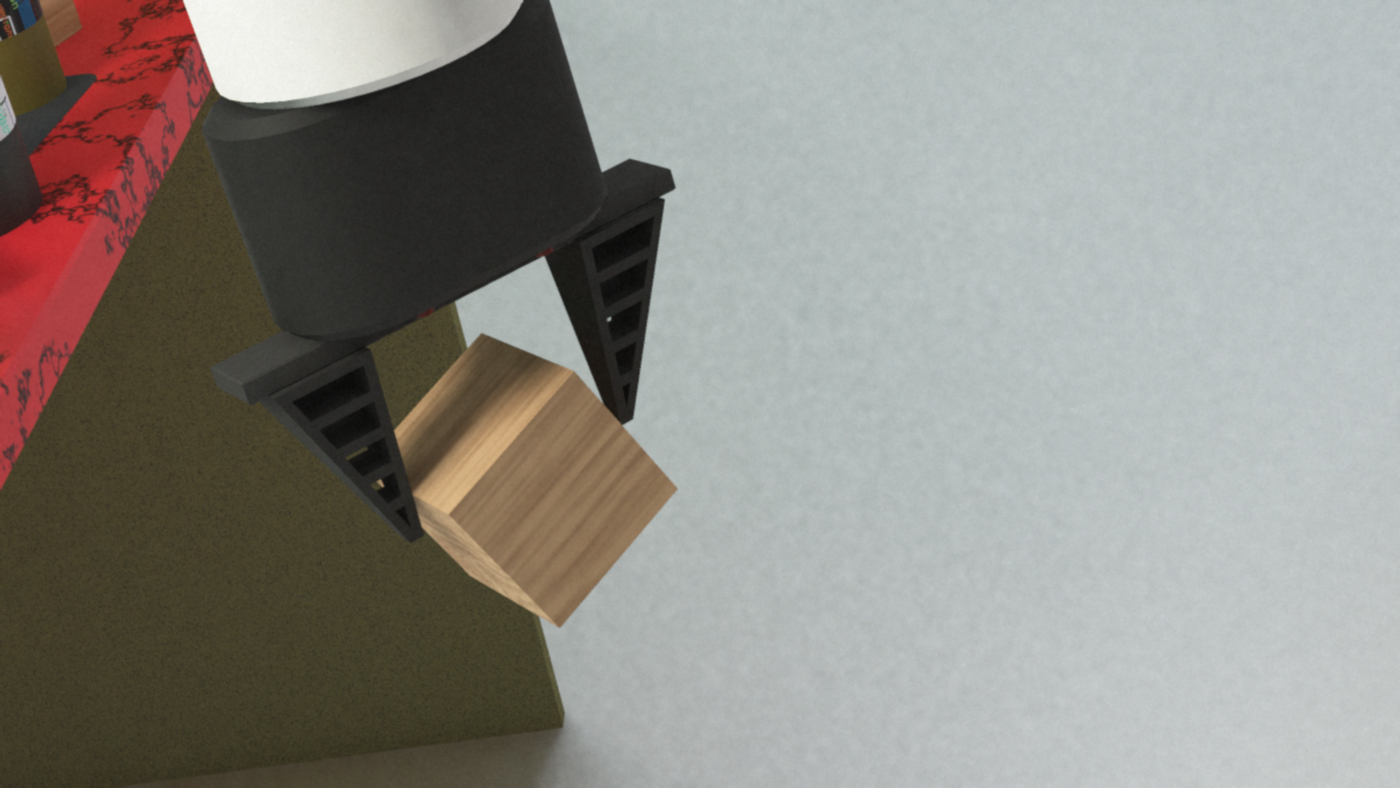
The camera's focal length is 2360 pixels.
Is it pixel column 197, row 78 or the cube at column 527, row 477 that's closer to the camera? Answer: the cube at column 527, row 477
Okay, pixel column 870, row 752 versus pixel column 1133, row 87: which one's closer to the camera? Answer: pixel column 870, row 752
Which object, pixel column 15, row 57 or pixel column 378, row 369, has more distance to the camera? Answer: pixel column 378, row 369
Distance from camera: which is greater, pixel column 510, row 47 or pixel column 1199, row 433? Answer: pixel column 1199, row 433
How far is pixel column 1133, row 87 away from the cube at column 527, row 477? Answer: 2.36 metres
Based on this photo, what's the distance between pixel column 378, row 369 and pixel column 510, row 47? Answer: 1.25 metres
